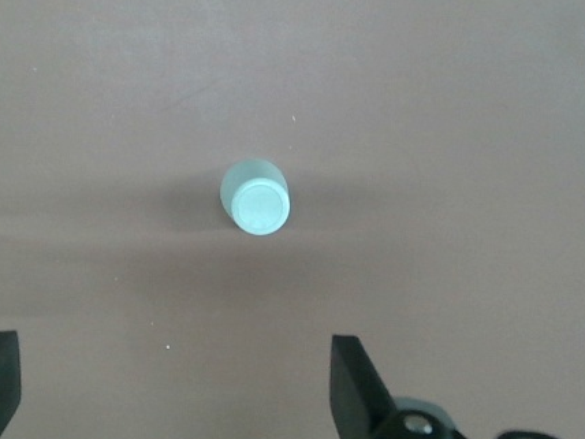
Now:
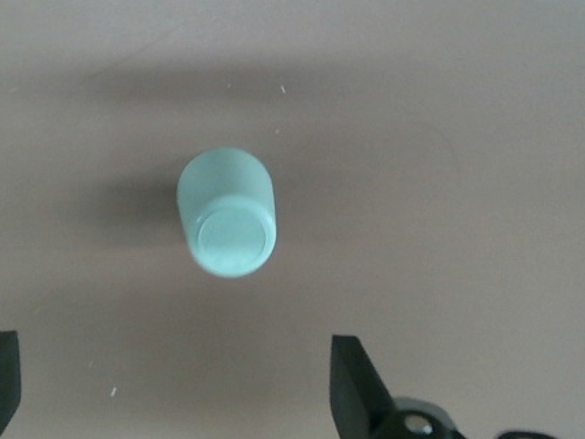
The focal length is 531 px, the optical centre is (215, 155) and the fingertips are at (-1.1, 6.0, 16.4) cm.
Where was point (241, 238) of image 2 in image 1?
[266, 205]
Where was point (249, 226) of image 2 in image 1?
[272, 198]
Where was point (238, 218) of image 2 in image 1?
[264, 192]
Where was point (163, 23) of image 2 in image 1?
[214, 73]
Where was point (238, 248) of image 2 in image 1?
[264, 212]
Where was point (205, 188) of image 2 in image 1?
[241, 176]
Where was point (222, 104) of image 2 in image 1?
[252, 127]
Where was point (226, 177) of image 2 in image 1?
[255, 169]
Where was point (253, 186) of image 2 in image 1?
[274, 175]
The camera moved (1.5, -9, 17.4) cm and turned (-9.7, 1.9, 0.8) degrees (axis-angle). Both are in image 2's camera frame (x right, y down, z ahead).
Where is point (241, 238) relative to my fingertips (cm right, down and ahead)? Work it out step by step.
In image 1: (266, 205)
Lens distortion: small
Without the rotation = (266, 205) rotated by (9.7, -1.9, -0.8) degrees = (248, 114)
Shift in y = 114 - 238 = -124 px
Pixels from centre = 114 - 155 = -41 px
Depth = (focal length * move down - pixels from centre * move ahead) / shift = (531 * (-9) - (-41) * 17.4) / (-124) = (-4779 - (-713.4)) / (-124) = -4065.6 / (-124) = 32.8 cm
Right of the camera = (x - centre x) * depth / focal length = (241 - 215) * 32.8 / 531 = 1.6 cm
Down from the camera = (y - centre y) * depth / focal length = (238 - 155) * 32.8 / 531 = 5.1 cm
Offset = (right, down, depth) - fingertips = (1.6, 5.1, 32.8) - (-1.1, 6.0, 16.4) = (2.7, -0.9, 16.4) cm
Between the fingers? no
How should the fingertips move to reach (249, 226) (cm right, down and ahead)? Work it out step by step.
In image 1: (272, 198)
Lens distortion: small
Without the rotation = (272, 198) rotated by (9.7, -1.9, -0.8) degrees = (254, 107)
Shift in y = 107 - 226 = -119 px
Pixels from centre = 107 - 155 = -48 px
Depth = (focal length * move down - pixels from centre * move ahead) / shift = (531 * (-9) - (-48) * 17.4) / (-119) = (-4779 - (-835.2)) / (-119) = -3943.8 / (-119) = 33.1 cm
Right of the camera = (x - centre x) * depth / focal length = (249 - 215) * 33.1 / 531 = 2.1 cm
Down from the camera = (y - centre y) * depth / focal length = (226 - 155) * 33.1 / 531 = 4.4 cm
Offset = (right, down, depth) - fingertips = (2.1, 4.4, 33.1) - (-1.1, 6.0, 16.4) = (3.2, -1.6, 16.7) cm
Between the fingers? no
